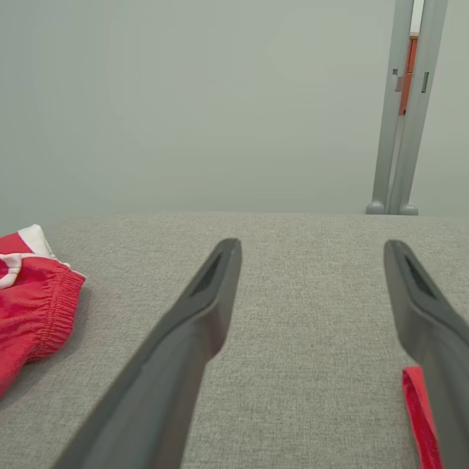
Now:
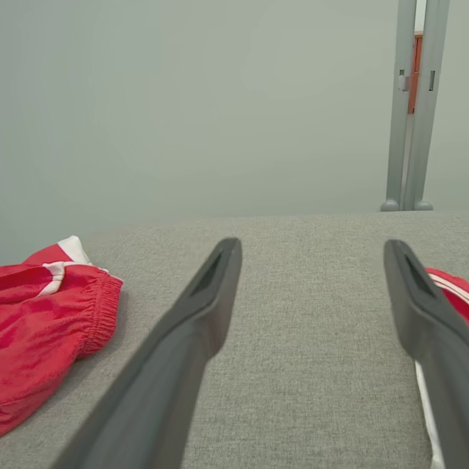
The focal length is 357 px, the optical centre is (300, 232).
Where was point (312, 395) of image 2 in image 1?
[282, 413]
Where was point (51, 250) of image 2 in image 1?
[10, 239]
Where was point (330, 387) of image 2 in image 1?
[302, 405]
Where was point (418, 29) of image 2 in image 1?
[414, 30]
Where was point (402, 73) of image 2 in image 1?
[395, 72]
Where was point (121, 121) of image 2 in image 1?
[100, 103]
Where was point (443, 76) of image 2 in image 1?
[437, 77]
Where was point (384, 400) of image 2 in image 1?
[359, 422]
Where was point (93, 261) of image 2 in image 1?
[56, 253]
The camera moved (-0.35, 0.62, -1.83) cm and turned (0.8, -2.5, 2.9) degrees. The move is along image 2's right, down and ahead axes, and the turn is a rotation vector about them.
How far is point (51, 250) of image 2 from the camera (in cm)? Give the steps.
Same point in image 1: (10, 239)
Lens distortion: too large to triangulate
Depth by eye ≈ 33.7 cm
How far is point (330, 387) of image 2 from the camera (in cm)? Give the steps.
Same point in image 1: (302, 405)
Lens distortion: small
Corrected for the turn = (302, 405) rotated by (-0.8, 2.5, -2.9) degrees = (327, 411)
Disparity in y = 411 − 387 = 24 px
Pixels from centre = 411 − 232 = 179 px
Depth = (focal length × move down − pixels from centre × move ahead) ÷ disparity = (357 × 0.62 − 179 × (-1.83)) ÷ 24 = (221.34 − (-327.57)) ÷ 24 = 548.91 ÷ 24 = 22.9 cm
